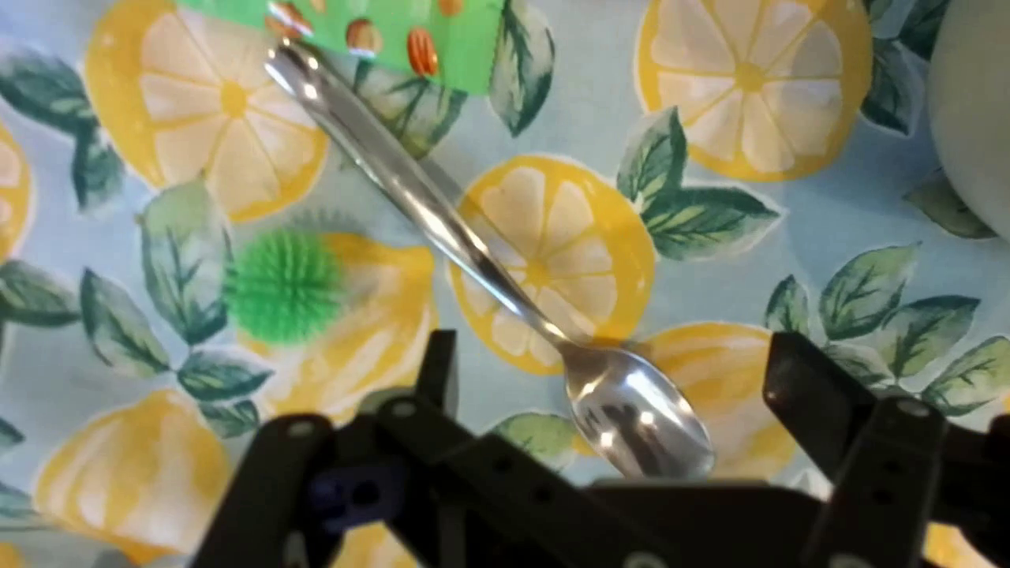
how wide the spiky green ball at 282,285 is?
A. 0.042 m
B. 0.023 m
=> A
Give the depth of the glossy metal spoon at 491,272 relative to the camera.
A. 0.206 m
B. 0.124 m
=> A
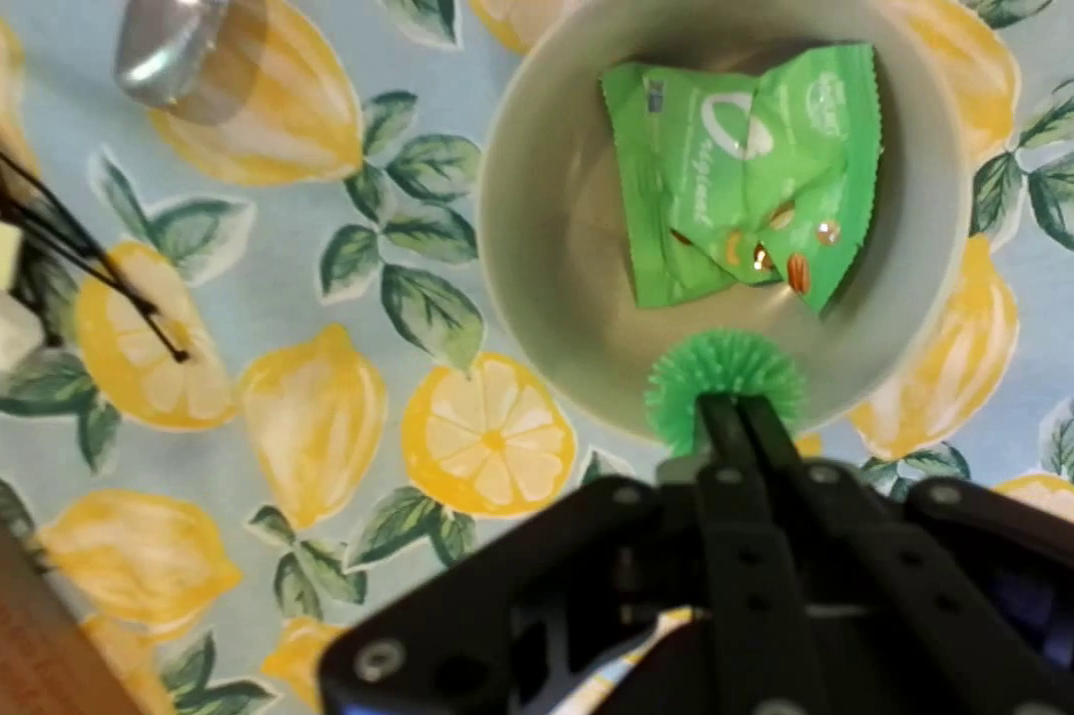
how wide the green snack packet at 753,170 is?
A. 0.083 m
B. 0.045 m
=> A
Give the depth of the green snack packet at 753,170 relative to the camera.
A. 0.119 m
B. 0.467 m
C. 0.924 m
D. 0.236 m
=> D
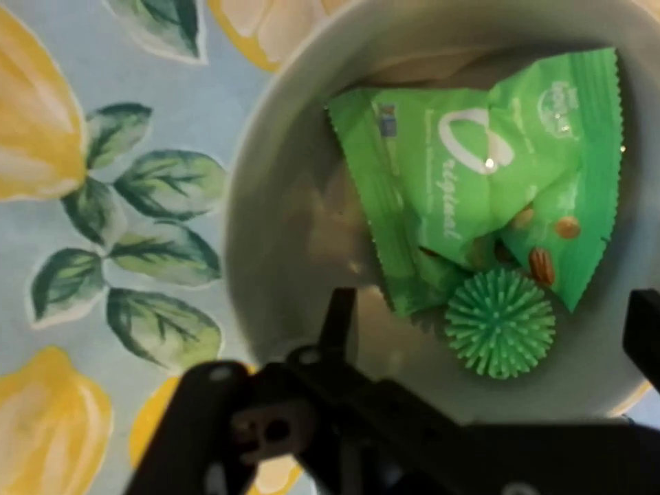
how wide the green toy at 500,323 is?
A. 0.129 m
B. 0.037 m
C. 0.069 m
=> B
Give the depth of the green toy at 500,323 relative to the camera.
A. 0.171 m
B. 0.057 m
C. 0.297 m
D. 0.099 m
=> A
